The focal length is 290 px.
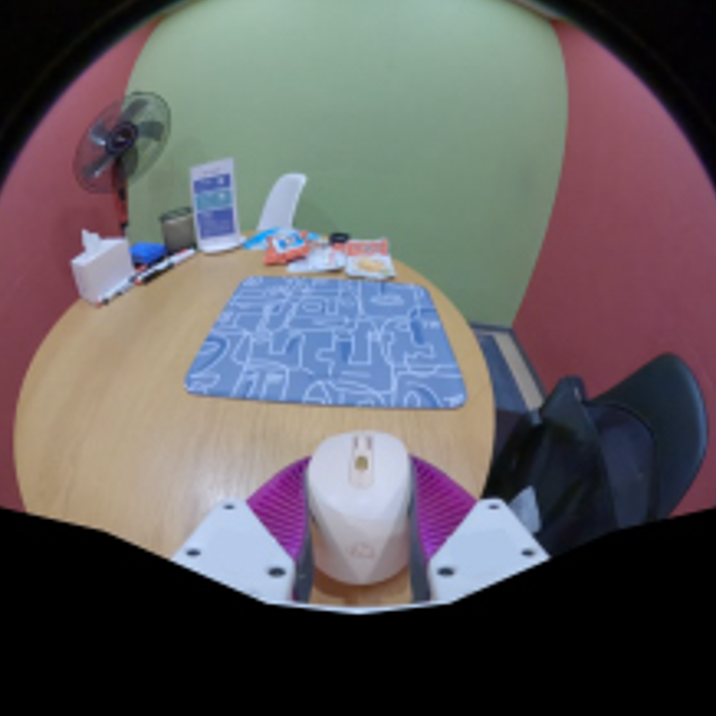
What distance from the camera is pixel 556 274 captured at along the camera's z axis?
1.169 meters

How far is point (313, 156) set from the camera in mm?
1024

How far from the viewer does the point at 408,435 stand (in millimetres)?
255

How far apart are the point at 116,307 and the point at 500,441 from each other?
80.6cm

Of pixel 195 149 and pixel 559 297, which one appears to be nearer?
pixel 195 149

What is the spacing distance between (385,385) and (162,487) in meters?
0.239

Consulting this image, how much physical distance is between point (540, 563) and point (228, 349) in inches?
13.23

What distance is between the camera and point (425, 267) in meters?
1.420

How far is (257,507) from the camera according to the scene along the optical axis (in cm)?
10.0

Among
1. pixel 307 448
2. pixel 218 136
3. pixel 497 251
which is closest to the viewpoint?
pixel 307 448

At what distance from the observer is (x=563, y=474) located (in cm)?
28.1

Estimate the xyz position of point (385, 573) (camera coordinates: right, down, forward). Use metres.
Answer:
(0.015, 0.116, 0.121)

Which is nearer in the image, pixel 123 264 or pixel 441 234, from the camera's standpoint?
pixel 123 264

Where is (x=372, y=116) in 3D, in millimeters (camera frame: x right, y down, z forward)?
(63, -1028, 894)

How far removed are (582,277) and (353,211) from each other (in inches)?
44.51

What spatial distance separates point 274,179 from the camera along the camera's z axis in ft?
3.558

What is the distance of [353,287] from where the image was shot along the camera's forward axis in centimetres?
43.8

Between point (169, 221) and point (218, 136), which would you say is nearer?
point (169, 221)

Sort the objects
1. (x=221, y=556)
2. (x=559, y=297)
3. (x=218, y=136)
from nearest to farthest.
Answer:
(x=221, y=556), (x=218, y=136), (x=559, y=297)

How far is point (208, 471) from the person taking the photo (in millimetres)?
205

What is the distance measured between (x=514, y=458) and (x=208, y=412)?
0.457 metres

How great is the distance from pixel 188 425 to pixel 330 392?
5.70 inches

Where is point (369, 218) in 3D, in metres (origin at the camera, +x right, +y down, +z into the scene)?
(0.054, -0.657, 1.243)
